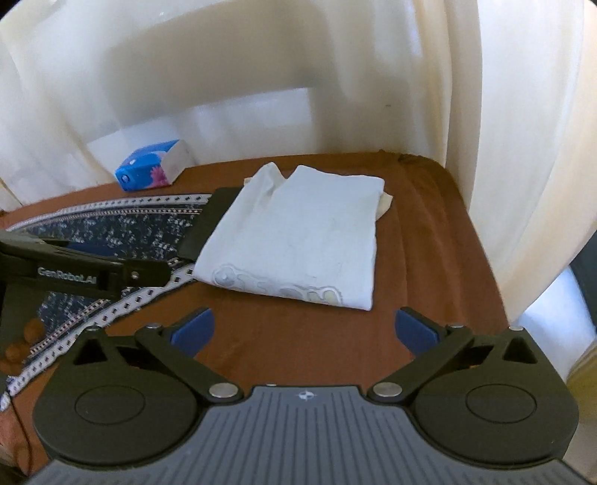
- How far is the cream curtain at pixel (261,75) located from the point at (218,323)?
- 37.4 centimetres.
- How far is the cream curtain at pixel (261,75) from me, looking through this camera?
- 38.5 centimetres.
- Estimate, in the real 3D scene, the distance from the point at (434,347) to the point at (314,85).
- 42.9 centimetres.
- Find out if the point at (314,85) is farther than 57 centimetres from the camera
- No.
